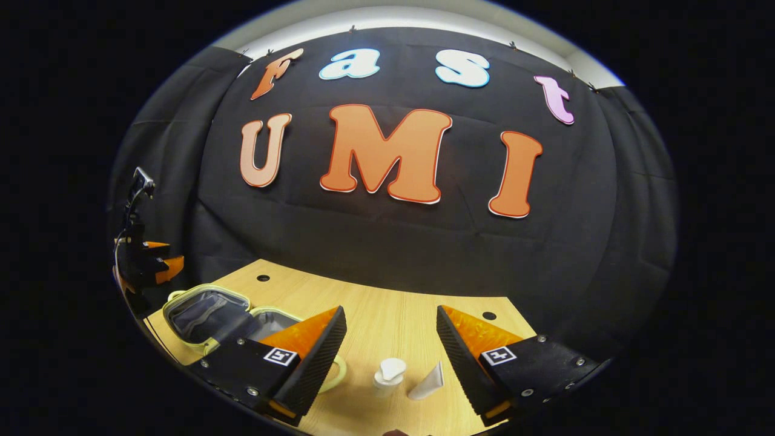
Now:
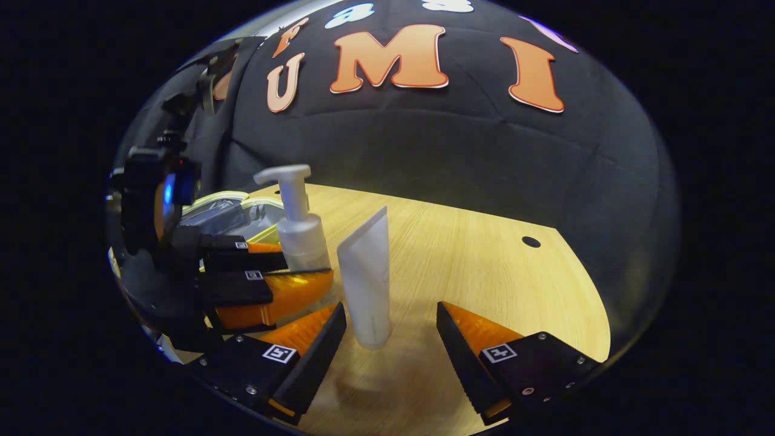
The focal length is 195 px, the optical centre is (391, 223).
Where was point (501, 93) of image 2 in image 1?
[481, 207]
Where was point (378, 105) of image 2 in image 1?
[370, 214]
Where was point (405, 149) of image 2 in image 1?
[390, 253]
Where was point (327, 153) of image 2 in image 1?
[311, 246]
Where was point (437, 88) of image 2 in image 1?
[428, 204]
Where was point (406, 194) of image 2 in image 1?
[387, 286]
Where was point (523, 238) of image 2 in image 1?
[483, 314]
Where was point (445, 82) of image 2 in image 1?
[437, 199]
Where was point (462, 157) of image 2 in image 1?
[439, 261]
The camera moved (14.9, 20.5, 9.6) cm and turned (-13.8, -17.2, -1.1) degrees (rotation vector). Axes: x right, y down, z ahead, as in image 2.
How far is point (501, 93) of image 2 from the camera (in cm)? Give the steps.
Same point in image 1: (481, 207)
Lens distortion: too large to triangulate
Estimated depth ≈ 32.2 cm
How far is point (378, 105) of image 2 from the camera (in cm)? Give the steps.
Same point in image 1: (370, 214)
Lens distortion: too large to triangulate
Estimated depth ≈ 46.7 cm
